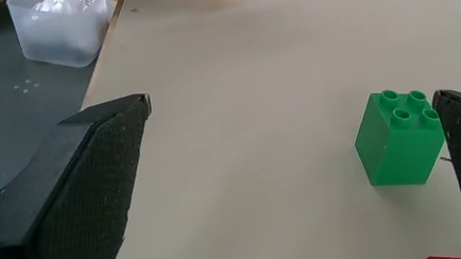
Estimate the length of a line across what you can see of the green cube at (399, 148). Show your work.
Real span ≈ 4.9 cm
Endpoints: (399, 92), (399, 185)
Span in pixels = 185 − 92 = 93 px
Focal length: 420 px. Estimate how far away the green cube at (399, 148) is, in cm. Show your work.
Depth = focal length × real span ÷ span in pixels = 420 × 4.9 ÷ 93 = 22.1 cm
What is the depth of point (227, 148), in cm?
23.2
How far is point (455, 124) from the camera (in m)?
0.10
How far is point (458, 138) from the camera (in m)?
0.09
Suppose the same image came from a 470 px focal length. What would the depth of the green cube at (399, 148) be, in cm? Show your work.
Depth = focal length × real span ÷ span in pixels = 470 × 4.9 ÷ 93 = 24.8 cm
